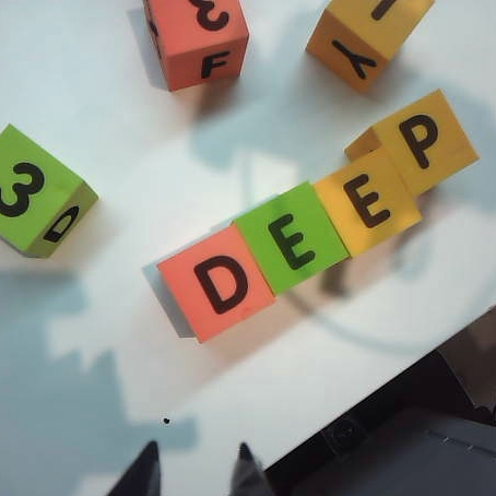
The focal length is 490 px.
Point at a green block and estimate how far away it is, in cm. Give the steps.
Location: (292, 237)
Endpoints: (271, 200), (312, 275)
Apparent size = √((312 - 271)² + (275 - 200)²) = 85 px
True size ≈ 5.0 cm
Distance = focal length · true size / apparent size = 490 · 5.0 / 85 = 28.8 cm
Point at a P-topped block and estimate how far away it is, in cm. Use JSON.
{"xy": [199, 35], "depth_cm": 28.4}
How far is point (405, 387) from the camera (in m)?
0.97
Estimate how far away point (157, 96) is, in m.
0.33
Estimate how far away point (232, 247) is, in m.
0.28
